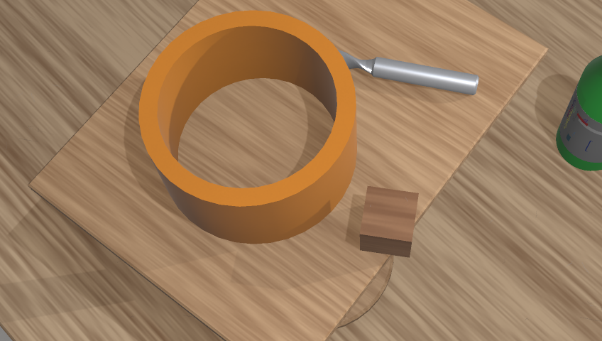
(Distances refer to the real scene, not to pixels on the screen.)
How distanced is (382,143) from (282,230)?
6.6 cm

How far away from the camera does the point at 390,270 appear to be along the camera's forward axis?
0.635 meters

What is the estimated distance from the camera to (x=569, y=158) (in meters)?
0.658

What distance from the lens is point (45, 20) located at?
2.416 feet

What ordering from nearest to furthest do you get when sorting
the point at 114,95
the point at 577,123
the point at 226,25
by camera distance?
1. the point at 226,25
2. the point at 114,95
3. the point at 577,123

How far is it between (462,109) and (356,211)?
0.071 metres

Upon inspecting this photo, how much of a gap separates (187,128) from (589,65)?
278 millimetres

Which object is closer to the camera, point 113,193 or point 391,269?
point 113,193

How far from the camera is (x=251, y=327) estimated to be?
41.2 cm

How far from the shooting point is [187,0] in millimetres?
735

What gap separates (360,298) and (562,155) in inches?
6.91

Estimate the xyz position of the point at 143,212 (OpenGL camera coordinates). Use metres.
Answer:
(-0.072, -0.019, -0.436)

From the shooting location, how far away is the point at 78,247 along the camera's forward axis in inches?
26.09

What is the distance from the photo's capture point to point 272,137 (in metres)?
0.447

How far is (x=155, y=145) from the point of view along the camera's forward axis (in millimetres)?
396

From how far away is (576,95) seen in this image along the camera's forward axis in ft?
1.985

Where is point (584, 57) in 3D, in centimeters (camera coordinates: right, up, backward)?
(20.7, 8.2, -69.5)

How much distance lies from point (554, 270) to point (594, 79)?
0.134 meters

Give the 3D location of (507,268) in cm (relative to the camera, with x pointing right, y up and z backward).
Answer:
(13.8, -6.6, -63.8)

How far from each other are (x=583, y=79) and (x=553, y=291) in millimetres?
142

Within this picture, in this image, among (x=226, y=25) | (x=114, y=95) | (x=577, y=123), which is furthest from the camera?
(x=577, y=123)

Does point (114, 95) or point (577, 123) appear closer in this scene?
point (114, 95)
